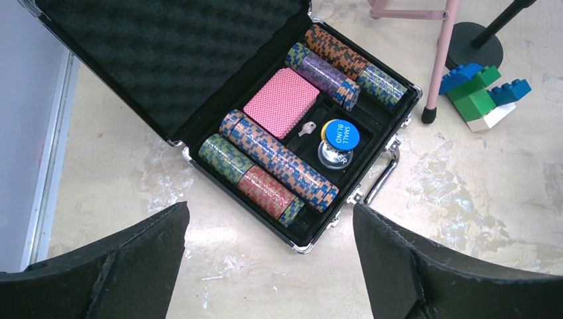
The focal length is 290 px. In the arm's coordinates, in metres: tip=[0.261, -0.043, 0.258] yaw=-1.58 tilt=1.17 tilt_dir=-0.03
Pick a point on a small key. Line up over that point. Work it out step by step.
Small key: pixel (309, 125)
Where the gripper would land: (266, 238)
Gap right in the picture ≈ 0.059 m
Gap up in the picture ≈ 0.162 m
Picture right, in the arm's axes = (cos(yaw), sin(yaw)) = (cos(-1.58), sin(-1.58)) = (-0.009, -1.000)
Picture up, in the arm's axes = (-sin(yaw), cos(yaw)) = (1.000, -0.009)
Move = gap right × picture right + gap up × picture up = 0.059 × (-0.009, -1.000) + 0.162 × (1.000, -0.009) = (0.161, -0.060) m
New position = tip + move = (0.261, -0.043) + (0.161, -0.060) = (0.422, -0.103) m
Distance to move = √(0.161² + (-0.060)²) = 0.172 m
Lined up before the move (within 0.02 m)? 0.172 ≥ 0.02, so no
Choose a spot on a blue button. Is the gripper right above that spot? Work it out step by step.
Blue button: pixel (342, 134)
Where the gripper would land: (266, 238)
Gap right in the picture ≈ 0.104 m
Gap up in the picture ≈ 0.143 m
Picture right, in the arm's axes = (cos(yaw), sin(yaw)) = (cos(-1.58), sin(-1.58)) = (-0.009, -1.000)
Picture up, in the arm's axes = (-sin(yaw), cos(yaw)) = (1.000, -0.009)
Move = gap right × picture right + gap up × picture up = 0.104 × (-0.009, -1.000) + 0.143 × (1.000, -0.009) = (0.142, -0.105) m
New position = tip + move = (0.261, -0.043) + (0.142, -0.105) = (0.403, -0.148) m
Distance to move = √(0.142² + (-0.105)²) = 0.177 m
Lined up (within 0.02 m)? 0.177 ≥ 0.02, so no
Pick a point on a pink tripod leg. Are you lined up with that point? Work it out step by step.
Pink tripod leg: pixel (429, 113)
Where the gripper would land: (266, 238)
Gap right in the picture ≈ 0.240 m
Gap up in the picture ≈ 0.184 m
Picture right, in the arm's axes = (cos(yaw), sin(yaw)) = (cos(-1.58), sin(-1.58)) = (-0.009, -1.000)
Picture up, in the arm's axes = (-sin(yaw), cos(yaw)) = (1.000, -0.009)
Move = gap right × picture right + gap up × picture up = 0.240 × (-0.009, -1.000) + 0.184 × (1.000, -0.009) = (0.182, -0.242) m
New position = tip + move = (0.261, -0.043) + (0.182, -0.242) = (0.443, -0.285) m
Distance to move = √(0.182² + (-0.242)²) = 0.303 m
Lined up (within 0.02 m)? 0.303 ≥ 0.02, so no
